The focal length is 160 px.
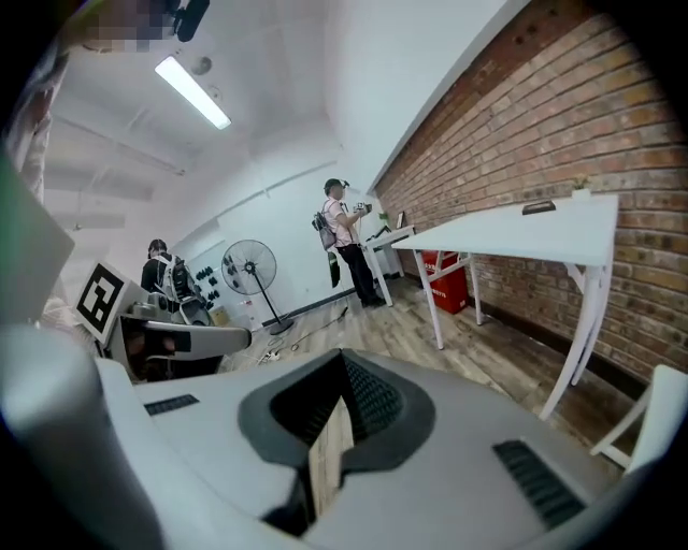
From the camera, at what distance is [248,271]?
206.7cm

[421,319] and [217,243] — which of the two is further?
[217,243]

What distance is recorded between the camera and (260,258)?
216.7 cm

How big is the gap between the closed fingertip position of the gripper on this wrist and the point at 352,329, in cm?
159.7

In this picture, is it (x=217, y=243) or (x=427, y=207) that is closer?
(x=427, y=207)

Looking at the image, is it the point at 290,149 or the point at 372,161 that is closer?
the point at 372,161

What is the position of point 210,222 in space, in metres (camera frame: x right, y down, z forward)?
(-2.429, -0.857, 2.295)

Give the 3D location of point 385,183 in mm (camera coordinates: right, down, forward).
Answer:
(478, -1101, 1844)

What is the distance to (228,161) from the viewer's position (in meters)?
2.060

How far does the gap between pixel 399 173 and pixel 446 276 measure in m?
1.110

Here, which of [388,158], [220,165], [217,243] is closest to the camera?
[388,158]

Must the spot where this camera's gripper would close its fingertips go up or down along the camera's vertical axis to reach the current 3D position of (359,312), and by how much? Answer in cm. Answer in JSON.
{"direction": "down", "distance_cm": 44.5}

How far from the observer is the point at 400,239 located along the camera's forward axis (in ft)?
6.918

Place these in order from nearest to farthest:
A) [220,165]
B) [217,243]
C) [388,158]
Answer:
[388,158]
[220,165]
[217,243]

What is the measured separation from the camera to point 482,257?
879 millimetres

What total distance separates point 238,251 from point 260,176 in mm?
1265

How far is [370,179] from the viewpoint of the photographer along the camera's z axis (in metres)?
1.863

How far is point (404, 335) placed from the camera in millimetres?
1192

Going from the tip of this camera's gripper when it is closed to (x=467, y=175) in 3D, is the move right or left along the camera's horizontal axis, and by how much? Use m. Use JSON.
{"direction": "right", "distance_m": 0.714}

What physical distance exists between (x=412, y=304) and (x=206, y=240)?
547.2 centimetres

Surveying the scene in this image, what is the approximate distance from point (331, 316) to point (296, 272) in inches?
36.74

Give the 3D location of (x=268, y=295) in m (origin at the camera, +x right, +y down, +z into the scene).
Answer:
(-1.314, 0.415, 2.516)

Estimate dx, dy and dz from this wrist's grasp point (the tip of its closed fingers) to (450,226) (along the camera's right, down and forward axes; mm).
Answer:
(488, -262, 552)

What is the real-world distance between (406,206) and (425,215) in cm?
32.0

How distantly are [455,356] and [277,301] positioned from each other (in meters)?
2.509

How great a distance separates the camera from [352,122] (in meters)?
1.479

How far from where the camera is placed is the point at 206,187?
2100 millimetres
